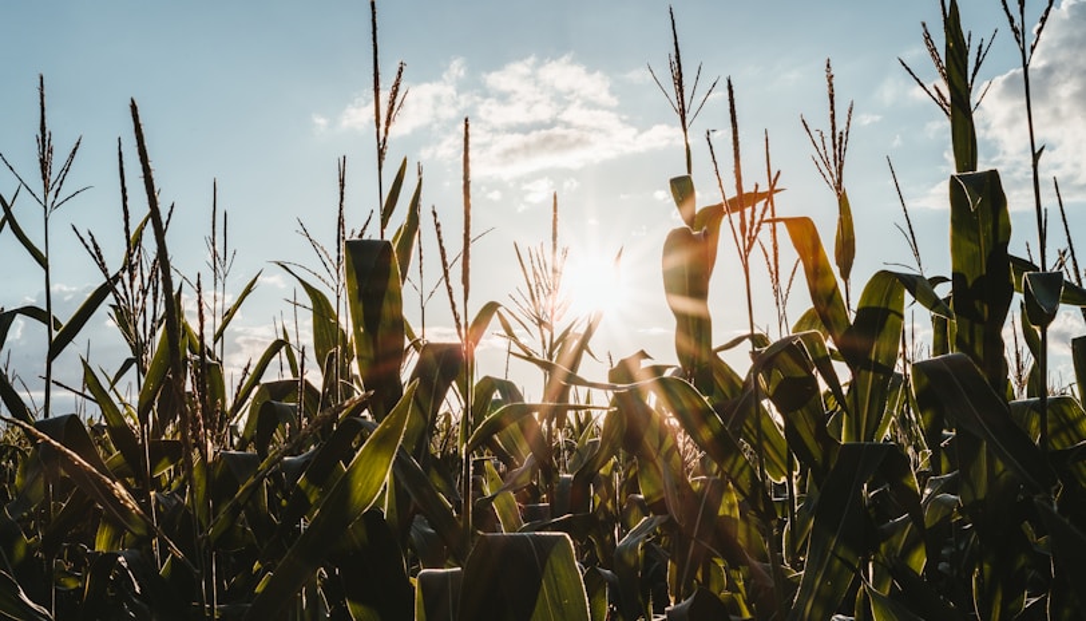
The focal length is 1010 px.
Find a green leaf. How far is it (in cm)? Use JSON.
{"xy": [982, 269], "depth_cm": 155.8}
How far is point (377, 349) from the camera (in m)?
1.486
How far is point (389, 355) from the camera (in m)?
1.492
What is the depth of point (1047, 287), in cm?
145.2
